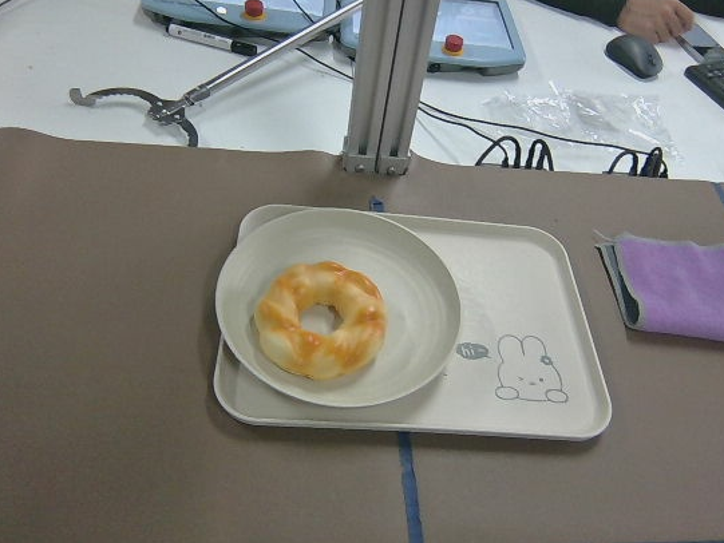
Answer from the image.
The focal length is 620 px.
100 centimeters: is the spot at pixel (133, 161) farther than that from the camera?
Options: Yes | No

No

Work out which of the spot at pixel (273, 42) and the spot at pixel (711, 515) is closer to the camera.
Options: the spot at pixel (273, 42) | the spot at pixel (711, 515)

the spot at pixel (711, 515)

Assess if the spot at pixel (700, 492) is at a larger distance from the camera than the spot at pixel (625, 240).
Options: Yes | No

No

